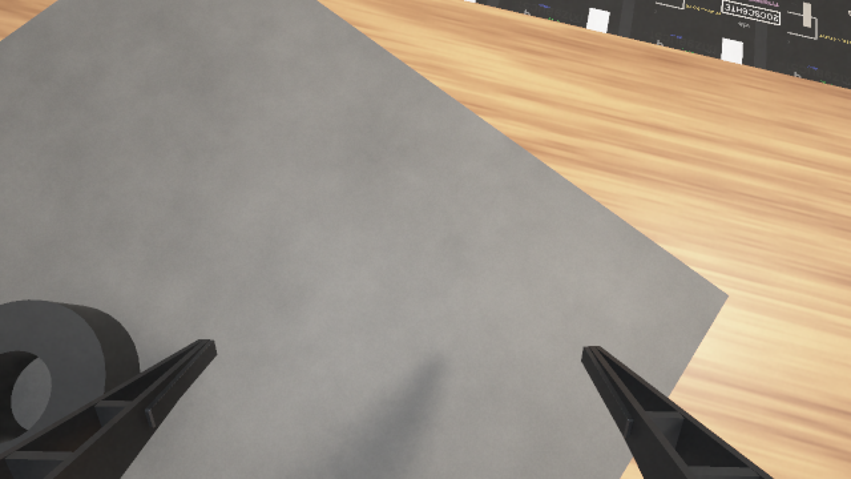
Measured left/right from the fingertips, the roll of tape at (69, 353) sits 13cm left.
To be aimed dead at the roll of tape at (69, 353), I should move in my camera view down.
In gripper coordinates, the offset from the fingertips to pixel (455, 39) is 2cm right, 10cm up and 14cm forward.
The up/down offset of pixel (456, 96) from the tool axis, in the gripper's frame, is 7cm up.
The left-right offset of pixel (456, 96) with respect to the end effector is 2cm right.
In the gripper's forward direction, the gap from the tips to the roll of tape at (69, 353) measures 3cm.
